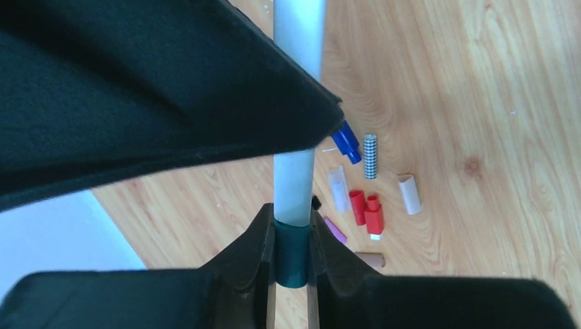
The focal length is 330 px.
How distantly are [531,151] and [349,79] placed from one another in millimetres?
126

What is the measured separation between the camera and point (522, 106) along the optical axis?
0.632 feet

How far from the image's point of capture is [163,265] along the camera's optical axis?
1.867 feet

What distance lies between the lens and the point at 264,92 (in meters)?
0.07

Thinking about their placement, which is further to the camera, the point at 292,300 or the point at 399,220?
the point at 292,300

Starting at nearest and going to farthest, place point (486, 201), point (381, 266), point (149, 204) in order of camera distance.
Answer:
point (486, 201) → point (381, 266) → point (149, 204)

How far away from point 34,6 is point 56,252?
0.63 meters

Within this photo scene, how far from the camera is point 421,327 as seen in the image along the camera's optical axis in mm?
30

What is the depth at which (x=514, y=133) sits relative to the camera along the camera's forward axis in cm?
20.1

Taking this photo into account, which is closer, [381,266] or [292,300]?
[381,266]

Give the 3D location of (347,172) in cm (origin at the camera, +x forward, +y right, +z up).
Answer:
(28.0, 4.8, -0.7)

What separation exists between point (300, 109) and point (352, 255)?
0.04 m

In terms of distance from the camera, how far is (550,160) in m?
0.20

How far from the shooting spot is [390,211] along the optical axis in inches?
10.85

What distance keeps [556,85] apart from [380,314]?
0.689 feet

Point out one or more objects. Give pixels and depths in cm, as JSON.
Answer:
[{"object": "green cap", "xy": [293, 254], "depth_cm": 11.5}]

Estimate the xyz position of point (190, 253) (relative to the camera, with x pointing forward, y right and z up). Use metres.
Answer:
(0.497, -0.152, -0.134)

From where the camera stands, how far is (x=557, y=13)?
0.17 metres
